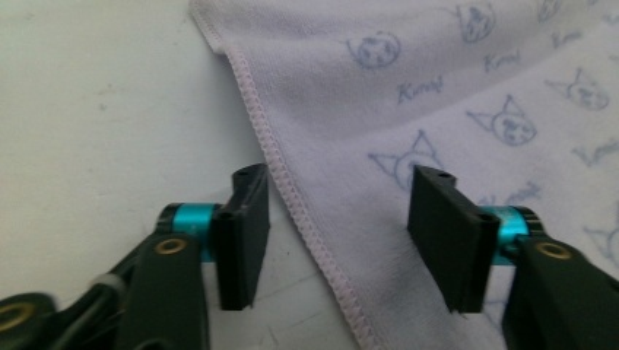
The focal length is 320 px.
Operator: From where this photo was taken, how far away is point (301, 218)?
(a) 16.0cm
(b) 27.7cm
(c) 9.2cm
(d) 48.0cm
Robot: (c)
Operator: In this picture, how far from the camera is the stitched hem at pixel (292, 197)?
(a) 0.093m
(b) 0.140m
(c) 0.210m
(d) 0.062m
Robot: (a)
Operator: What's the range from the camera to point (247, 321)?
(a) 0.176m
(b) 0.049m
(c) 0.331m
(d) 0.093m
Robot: (d)
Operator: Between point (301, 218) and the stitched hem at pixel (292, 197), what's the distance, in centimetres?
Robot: 0.7cm
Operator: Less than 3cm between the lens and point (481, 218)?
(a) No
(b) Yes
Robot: (a)
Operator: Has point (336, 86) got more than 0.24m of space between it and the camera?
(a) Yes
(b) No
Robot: (b)
